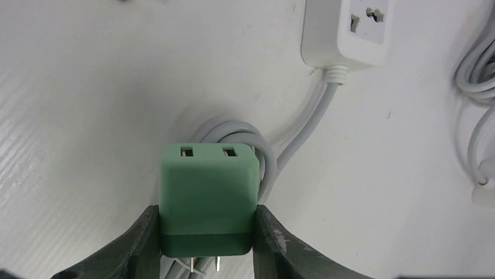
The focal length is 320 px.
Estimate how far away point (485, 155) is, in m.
0.338
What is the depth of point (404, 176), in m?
0.282
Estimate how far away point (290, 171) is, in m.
0.225
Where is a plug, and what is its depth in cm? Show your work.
Pixel: (347, 20)
Opposite edges: (303, 32), (390, 32)
Apparent span = 390 - 303 = 87 px
True span ≈ 5.6 cm
Depth = focal length · true span / apparent span = 320 · 5.6 / 87 = 20.6 cm
